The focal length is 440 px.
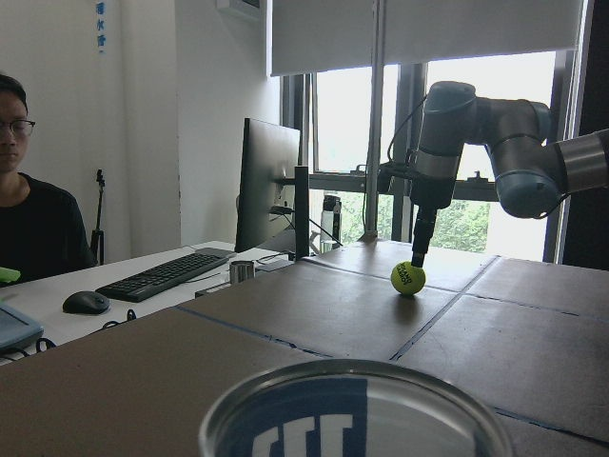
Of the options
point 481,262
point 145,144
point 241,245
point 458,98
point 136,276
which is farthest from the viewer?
point 145,144

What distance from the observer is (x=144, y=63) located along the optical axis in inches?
94.20

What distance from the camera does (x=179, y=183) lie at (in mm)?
2399

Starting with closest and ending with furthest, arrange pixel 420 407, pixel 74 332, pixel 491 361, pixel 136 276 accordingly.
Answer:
pixel 420 407 < pixel 491 361 < pixel 74 332 < pixel 136 276

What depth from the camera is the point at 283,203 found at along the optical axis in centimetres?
134.4

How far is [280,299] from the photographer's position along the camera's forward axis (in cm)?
84.4

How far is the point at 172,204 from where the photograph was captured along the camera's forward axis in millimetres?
2450

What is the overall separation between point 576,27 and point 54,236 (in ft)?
7.811

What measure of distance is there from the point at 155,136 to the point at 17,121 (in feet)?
4.094

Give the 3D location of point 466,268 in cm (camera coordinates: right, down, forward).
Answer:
(40.4, 9.2, 110.7)

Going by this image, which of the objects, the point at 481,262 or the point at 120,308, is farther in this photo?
the point at 481,262

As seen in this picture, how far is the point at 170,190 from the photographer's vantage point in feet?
8.006

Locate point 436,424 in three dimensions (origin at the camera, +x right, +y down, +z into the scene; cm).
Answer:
(13.7, 20.1, 46.2)

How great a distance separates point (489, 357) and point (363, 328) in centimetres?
18.8

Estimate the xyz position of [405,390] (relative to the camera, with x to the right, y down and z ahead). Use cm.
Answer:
(12.0, 18.9, 52.5)

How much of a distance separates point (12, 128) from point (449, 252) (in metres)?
1.259

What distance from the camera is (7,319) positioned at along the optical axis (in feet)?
2.976

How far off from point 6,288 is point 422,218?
3.612 feet

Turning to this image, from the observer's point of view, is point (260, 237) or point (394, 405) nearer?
point (394, 405)

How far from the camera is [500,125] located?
0.675 m

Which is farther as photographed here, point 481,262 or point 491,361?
point 481,262

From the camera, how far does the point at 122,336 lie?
663 mm

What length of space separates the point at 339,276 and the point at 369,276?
0.230 feet
